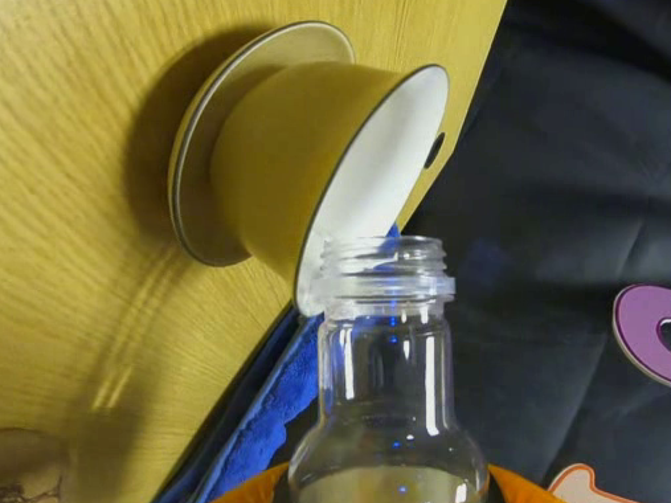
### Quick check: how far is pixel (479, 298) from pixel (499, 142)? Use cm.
28.3

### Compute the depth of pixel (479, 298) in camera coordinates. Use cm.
57.8

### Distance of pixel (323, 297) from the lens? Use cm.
11.7

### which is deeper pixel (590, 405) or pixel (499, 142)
pixel (499, 142)

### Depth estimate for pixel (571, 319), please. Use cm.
52.7

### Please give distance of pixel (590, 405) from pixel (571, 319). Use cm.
14.9

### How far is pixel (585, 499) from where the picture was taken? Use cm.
40.4

